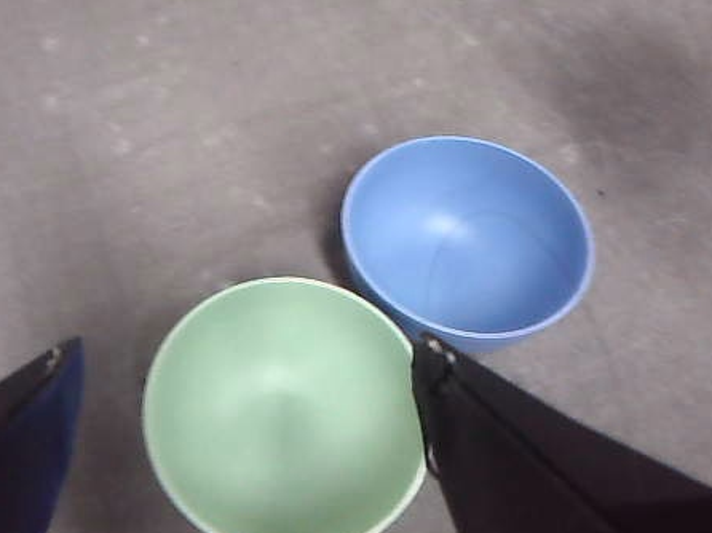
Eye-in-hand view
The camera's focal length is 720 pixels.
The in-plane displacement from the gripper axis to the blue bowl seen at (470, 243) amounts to 15.3 centimetres to the right and 12.5 centimetres down.
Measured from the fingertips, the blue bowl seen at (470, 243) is 40.4 centimetres away.
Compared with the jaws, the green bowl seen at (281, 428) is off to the right.
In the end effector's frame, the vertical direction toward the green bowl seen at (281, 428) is down.
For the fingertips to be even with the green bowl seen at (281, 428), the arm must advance 25.2 centimetres.
